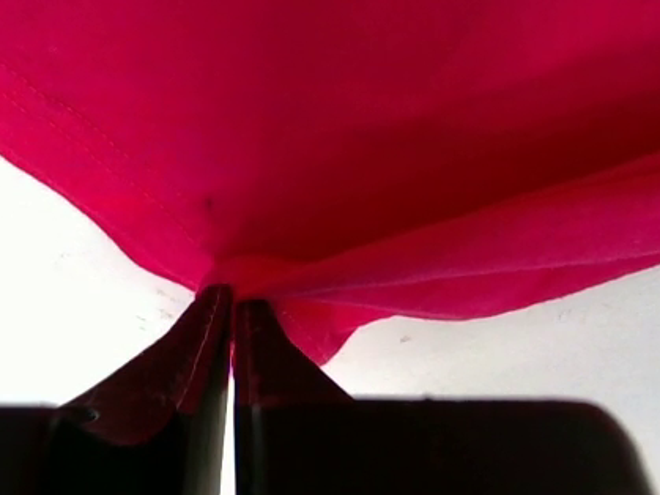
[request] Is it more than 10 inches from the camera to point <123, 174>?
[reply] No
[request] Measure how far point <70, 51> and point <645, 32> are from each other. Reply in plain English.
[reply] The distance from point <70, 51> to point <645, 32> is 4.6 inches.
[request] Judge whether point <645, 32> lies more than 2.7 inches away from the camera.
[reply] Yes
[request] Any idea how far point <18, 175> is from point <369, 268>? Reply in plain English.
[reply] Measured point to point, point <18, 175> and point <369, 268> are 3.7 inches apart.
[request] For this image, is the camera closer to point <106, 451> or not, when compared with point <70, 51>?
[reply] Yes
